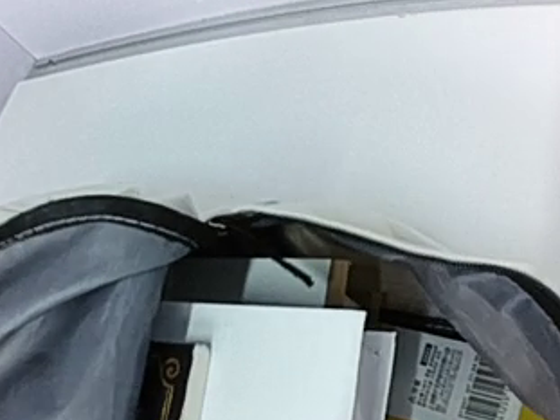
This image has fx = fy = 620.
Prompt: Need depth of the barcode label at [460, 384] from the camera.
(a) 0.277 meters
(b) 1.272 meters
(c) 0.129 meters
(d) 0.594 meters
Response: a

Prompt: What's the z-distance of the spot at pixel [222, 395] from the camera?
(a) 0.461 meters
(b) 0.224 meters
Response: b

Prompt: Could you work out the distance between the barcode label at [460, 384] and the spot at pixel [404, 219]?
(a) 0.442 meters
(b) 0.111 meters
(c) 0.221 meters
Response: b

